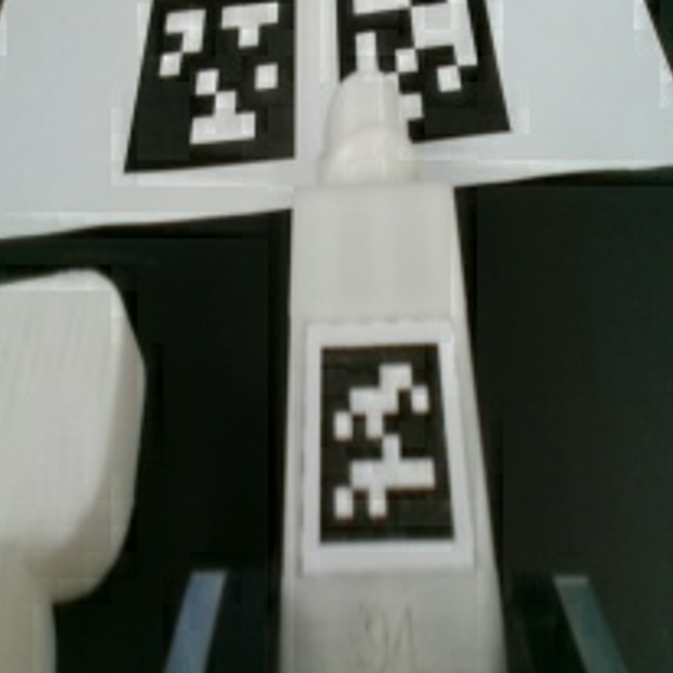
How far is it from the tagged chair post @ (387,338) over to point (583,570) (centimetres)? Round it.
Around 5cm
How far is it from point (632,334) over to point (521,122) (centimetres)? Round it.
Around 5cm
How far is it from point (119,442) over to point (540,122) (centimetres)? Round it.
Around 12cm
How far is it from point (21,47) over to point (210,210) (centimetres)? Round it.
Around 8cm
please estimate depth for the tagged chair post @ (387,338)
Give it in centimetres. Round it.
Around 9cm
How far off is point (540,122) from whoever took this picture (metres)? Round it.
Around 0.15m
